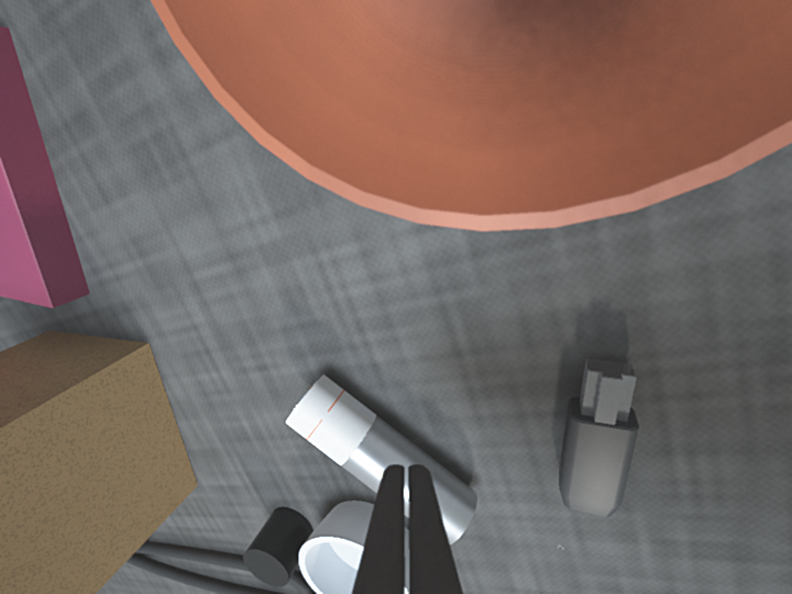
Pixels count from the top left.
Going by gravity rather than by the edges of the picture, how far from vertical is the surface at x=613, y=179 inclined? 29°
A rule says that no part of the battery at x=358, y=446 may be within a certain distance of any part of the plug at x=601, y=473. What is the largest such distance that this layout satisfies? 3 cm
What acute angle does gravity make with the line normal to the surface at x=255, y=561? 0°
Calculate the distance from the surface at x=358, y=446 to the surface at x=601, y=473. 7 cm
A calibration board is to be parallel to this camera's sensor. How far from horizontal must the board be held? 30°
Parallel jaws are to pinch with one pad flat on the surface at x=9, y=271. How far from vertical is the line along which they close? 0°
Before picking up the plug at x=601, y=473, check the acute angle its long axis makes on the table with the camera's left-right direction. 87°
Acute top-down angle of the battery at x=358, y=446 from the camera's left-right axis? 33°
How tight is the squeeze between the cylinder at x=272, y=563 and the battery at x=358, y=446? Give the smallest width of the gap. 6 cm
